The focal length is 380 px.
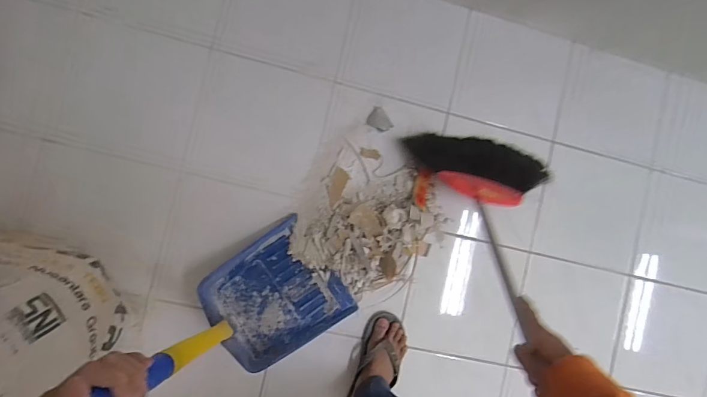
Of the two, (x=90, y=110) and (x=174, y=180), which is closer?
(x=174, y=180)

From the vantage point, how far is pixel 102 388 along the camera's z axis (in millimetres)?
300

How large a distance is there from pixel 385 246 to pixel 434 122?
348 millimetres

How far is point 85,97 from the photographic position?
0.998m

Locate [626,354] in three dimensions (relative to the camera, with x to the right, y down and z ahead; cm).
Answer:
(101.1, 57.7, 142.4)

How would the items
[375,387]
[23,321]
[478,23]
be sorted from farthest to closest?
[478,23], [375,387], [23,321]

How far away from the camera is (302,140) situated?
96.8cm

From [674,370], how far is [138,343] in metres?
1.636

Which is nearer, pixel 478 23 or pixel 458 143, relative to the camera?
pixel 458 143

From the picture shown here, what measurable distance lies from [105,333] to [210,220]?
0.318 m

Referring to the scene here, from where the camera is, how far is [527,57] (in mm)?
1082

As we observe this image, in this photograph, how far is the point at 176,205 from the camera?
0.917 meters

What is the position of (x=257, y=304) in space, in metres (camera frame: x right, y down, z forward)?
(-0.228, 0.252, 0.909)

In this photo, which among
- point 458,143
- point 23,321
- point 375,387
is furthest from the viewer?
point 458,143

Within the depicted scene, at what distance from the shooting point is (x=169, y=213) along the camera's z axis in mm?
914

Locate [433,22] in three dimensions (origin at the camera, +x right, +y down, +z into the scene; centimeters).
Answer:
(21.3, -47.1, 102.8)

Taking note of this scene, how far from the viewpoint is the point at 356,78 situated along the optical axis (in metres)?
0.983

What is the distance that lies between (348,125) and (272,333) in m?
0.536

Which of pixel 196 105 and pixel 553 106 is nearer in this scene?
pixel 196 105

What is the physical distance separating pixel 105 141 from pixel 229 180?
0.381 m

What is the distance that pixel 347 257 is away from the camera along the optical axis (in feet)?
3.079

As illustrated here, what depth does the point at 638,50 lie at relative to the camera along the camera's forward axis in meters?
1.131

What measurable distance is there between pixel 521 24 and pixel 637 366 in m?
1.269
